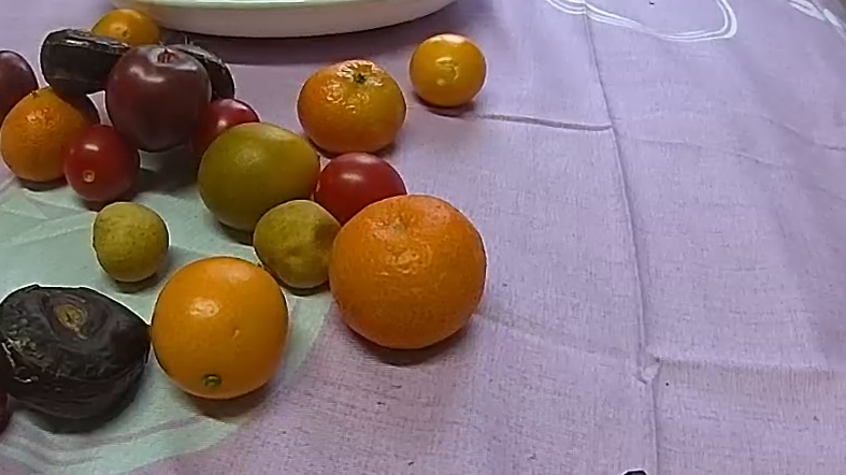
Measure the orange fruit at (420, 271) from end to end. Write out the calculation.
Real size ≈ 4.3 cm
Edges: (329, 271), (485, 271)
Size in pixels = 485 - 329 = 156 px
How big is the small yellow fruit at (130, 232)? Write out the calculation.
Real size ≈ 2.6 cm
Edges: (130, 202), (130, 283)
Size in pixels = 283 - 202 = 81 px
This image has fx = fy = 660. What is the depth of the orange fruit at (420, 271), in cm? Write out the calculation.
Depth = focal length × real size / size in pixels = 660 × 4.3 / 156 = 18.2 cm
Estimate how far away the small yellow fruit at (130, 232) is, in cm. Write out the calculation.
Depth = focal length × real size / size in pixels = 660 × 2.6 / 81 = 21.2 cm
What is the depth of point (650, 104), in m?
0.301
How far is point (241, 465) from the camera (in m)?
0.167
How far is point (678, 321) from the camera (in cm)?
20.2
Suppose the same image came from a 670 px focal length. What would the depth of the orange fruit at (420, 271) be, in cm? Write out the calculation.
Depth = focal length × real size / size in pixels = 670 × 4.3 / 156 = 18.5 cm
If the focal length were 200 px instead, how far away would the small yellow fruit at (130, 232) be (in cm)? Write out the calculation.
Depth = focal length × real size / size in pixels = 200 × 2.6 / 81 = 6.4 cm
